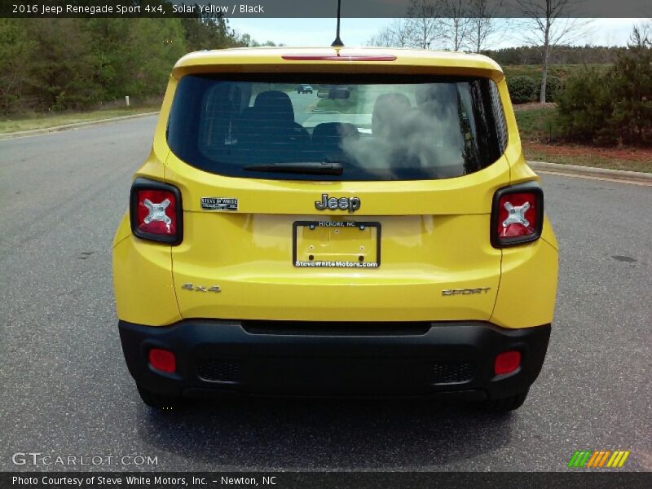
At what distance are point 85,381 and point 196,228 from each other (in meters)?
1.59

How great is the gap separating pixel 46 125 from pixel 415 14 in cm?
2159

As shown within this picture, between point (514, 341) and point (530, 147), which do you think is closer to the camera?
point (514, 341)

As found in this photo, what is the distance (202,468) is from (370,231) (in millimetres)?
1286

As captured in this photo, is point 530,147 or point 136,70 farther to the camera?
point 136,70

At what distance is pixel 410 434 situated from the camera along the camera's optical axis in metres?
3.23

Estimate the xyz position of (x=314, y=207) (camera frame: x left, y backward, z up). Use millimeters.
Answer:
(48, -2658, 149)

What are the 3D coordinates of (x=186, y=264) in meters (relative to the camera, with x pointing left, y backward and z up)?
(0.58, -2.75, -0.08)

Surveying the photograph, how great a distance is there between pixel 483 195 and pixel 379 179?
1.43 ft

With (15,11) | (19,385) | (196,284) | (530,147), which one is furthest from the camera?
(15,11)

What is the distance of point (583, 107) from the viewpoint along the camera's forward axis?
17266 mm

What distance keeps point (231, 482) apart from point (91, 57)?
170ft

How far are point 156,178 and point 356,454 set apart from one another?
5.02ft

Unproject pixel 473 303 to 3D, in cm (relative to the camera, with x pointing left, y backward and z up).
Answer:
(-61, -273, -24)

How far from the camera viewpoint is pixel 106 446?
307cm

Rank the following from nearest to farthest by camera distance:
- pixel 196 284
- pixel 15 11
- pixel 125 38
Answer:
pixel 196 284
pixel 15 11
pixel 125 38

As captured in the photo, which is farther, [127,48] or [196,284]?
[127,48]

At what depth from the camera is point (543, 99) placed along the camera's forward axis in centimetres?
2942

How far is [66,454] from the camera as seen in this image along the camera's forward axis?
301 centimetres

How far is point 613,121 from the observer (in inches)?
637

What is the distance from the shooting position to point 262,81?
279cm

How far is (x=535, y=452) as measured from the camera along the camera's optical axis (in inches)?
121

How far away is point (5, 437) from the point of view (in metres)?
3.15
